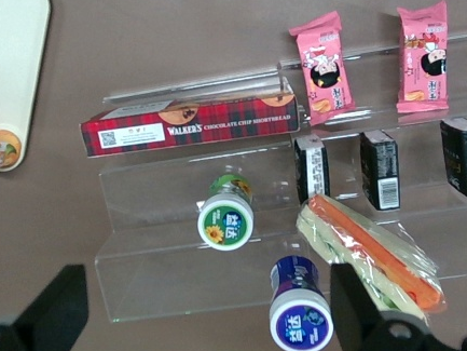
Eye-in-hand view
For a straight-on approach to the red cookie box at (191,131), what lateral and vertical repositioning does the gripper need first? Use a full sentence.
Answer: For a straight-on approach to the red cookie box at (191,131), shift the end effector 0.043 meters to the left and 0.008 meters up.
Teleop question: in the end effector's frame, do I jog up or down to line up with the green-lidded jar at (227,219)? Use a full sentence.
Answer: In the gripper frame, pointing straight at the green-lidded jar at (227,219) requires the gripper to move down.
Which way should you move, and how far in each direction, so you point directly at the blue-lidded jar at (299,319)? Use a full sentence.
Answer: Centering the claw on the blue-lidded jar at (299,319) means moving it 0.061 meters to the right and 0.138 meters down.
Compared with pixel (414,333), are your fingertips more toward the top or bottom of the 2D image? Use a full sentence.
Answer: The fingertips are closer to the top edge than pixel (414,333).
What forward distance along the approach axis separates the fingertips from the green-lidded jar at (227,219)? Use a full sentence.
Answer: For the fingertips to be even with the green-lidded jar at (227,219), the arm must advance 0.245 meters.
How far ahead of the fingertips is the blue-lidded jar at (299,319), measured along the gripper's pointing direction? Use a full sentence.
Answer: To be level with the blue-lidded jar at (299,319), the gripper must still advance 0.184 meters.
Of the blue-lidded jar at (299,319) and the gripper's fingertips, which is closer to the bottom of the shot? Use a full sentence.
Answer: The blue-lidded jar at (299,319) is nearer the bottom of the shot than the gripper's fingertips.
